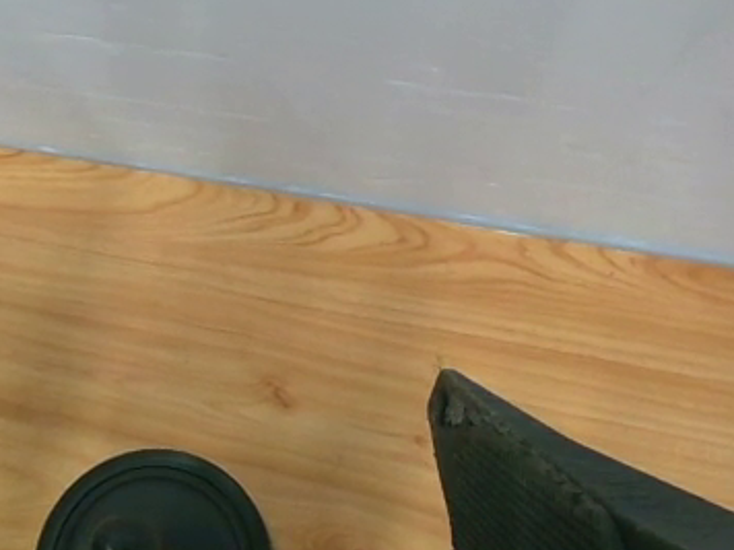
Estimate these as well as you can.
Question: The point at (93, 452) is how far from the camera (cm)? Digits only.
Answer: 33.6

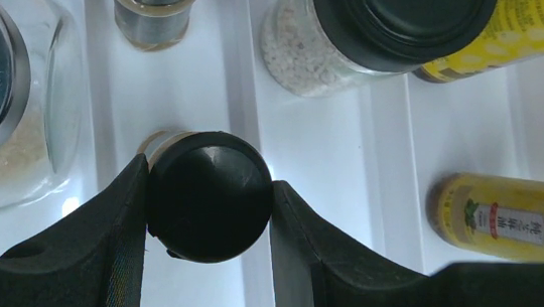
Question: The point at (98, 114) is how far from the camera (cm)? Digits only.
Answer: 22.5

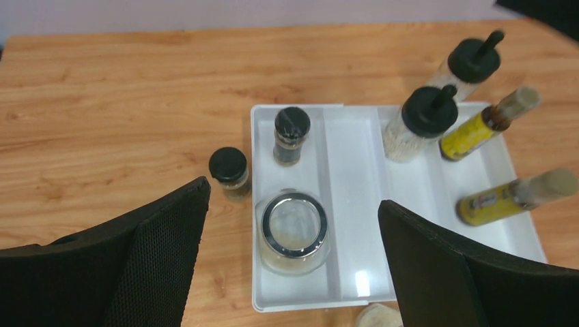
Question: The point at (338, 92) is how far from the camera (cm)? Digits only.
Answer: 48.6

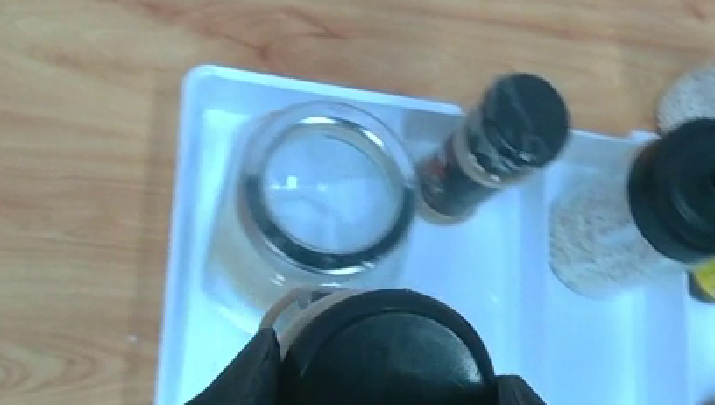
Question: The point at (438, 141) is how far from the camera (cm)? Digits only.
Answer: 41.0

